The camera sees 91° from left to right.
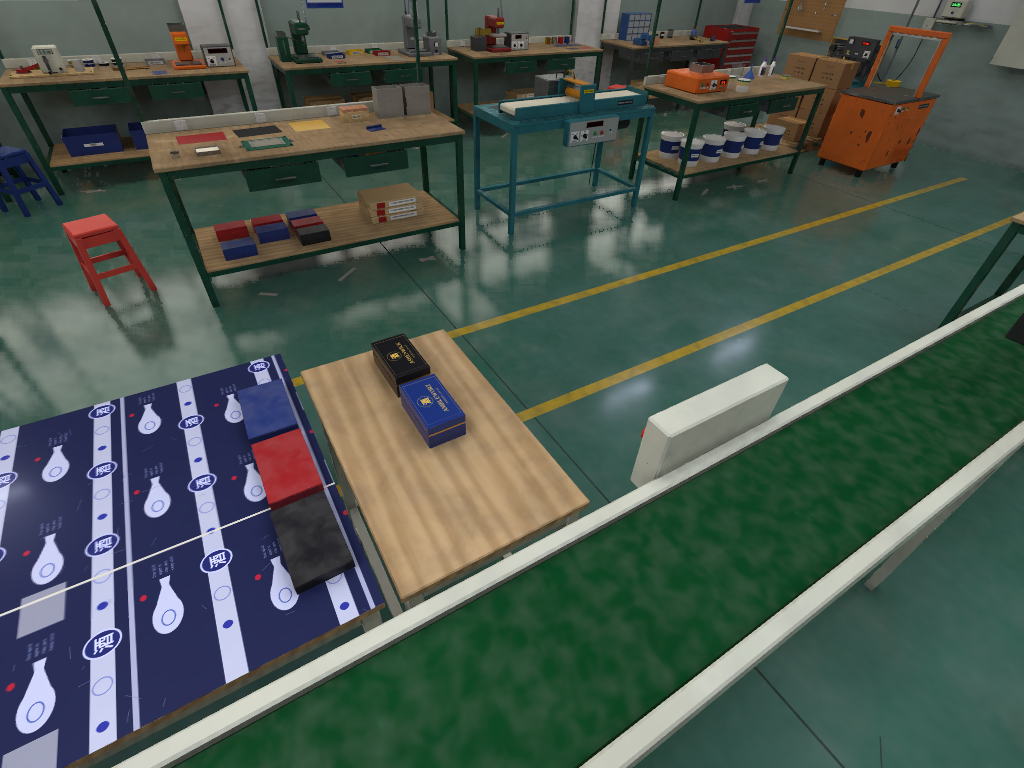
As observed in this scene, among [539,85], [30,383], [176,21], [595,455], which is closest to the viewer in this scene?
[595,455]

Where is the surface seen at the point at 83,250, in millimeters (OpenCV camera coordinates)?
(-2489, -775, 2940)

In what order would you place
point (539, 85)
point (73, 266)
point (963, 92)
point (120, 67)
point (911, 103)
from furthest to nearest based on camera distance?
1. point (963, 92)
2. point (911, 103)
3. point (539, 85)
4. point (73, 266)
5. point (120, 67)

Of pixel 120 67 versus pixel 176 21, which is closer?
pixel 120 67

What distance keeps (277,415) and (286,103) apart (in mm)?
5643

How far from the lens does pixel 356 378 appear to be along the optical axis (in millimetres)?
1426

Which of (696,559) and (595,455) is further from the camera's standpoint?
(595,455)

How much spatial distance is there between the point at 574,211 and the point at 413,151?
7.464 ft

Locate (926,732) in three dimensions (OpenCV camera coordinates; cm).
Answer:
(127.7, 107.3, 155.9)

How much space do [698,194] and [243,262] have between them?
13.447ft

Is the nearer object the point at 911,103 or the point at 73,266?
the point at 73,266

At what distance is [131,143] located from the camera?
15.705ft

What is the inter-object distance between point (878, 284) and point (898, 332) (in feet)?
2.148

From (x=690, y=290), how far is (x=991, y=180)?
4.821 m

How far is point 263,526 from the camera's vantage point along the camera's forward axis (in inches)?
40.82

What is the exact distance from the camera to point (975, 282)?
2.743 metres

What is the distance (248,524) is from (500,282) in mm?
2736

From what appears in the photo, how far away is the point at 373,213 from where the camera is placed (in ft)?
11.714

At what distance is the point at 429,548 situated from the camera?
3.395 ft

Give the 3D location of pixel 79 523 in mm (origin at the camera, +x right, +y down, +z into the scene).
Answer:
(-878, 283, 1027)

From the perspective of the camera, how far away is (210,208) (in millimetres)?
4320

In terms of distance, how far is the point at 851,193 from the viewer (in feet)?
16.863

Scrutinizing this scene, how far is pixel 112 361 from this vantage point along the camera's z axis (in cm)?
275.6
